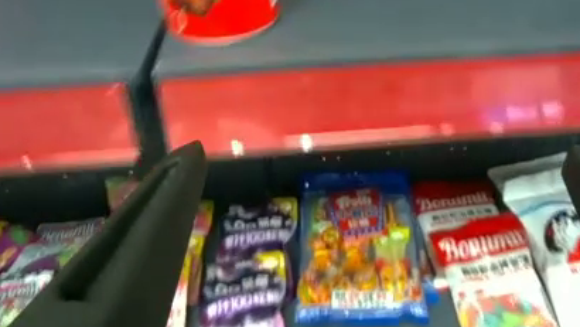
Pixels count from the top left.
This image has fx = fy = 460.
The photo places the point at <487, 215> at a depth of 0.61 meters.
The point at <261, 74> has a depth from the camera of 0.25 meters.
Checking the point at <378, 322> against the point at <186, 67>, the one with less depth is the point at <186, 67>.
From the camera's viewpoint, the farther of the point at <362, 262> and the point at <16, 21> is the point at <362, 262>.
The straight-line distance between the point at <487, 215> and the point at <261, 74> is 0.48 meters.
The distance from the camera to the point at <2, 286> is 0.64 meters.
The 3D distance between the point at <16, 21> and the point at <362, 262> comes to 0.44 meters.
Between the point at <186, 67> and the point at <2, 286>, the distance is 0.54 meters.
